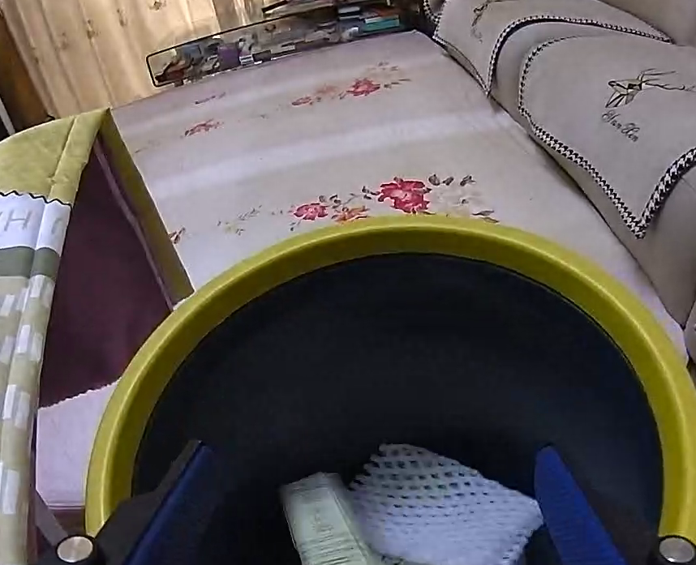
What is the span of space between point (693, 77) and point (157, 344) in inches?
42.43

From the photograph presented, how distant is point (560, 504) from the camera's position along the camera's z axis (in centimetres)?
8.7

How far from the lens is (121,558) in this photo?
6.7 centimetres

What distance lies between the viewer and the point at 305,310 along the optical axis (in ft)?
0.865

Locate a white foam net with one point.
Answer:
(445,505)

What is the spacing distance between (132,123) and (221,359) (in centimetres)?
210.3

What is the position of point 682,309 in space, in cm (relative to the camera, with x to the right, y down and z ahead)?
(55.2, 3.5, 69.3)

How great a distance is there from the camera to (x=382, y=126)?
56.70 inches

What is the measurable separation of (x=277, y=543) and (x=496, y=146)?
3.908 ft

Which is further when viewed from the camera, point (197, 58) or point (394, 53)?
point (197, 58)

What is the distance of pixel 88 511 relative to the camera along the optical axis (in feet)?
0.529

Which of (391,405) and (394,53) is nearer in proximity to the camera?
(391,405)

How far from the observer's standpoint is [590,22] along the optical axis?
1.172 meters

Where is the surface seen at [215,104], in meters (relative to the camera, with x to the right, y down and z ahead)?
(-0.538, -0.721, 1.884)

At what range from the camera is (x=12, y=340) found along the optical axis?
7.09 inches

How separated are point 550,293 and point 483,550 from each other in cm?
13.8

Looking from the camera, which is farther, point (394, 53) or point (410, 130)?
point (394, 53)

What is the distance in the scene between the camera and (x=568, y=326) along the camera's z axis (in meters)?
0.216
